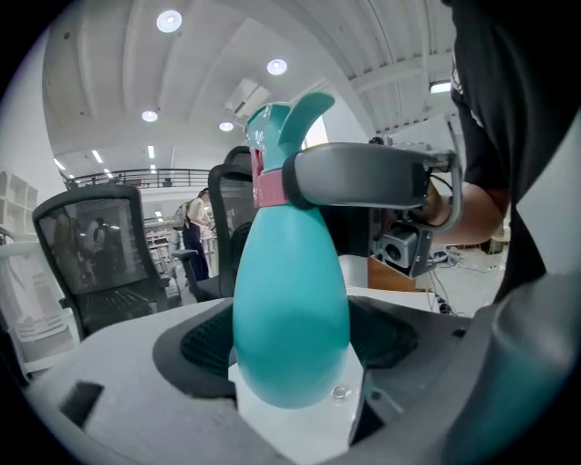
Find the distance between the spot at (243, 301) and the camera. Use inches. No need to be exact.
Measured from the camera, the spot at (243, 301) is 3 in away.

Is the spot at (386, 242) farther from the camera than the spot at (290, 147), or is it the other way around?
Looking at the spot at (386, 242) and the spot at (290, 147), the one further back is the spot at (386, 242).

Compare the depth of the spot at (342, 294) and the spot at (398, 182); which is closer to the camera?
Between the spot at (342, 294) and the spot at (398, 182), the lens is nearest to the spot at (398, 182).

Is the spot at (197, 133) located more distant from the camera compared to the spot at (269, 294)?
Yes.

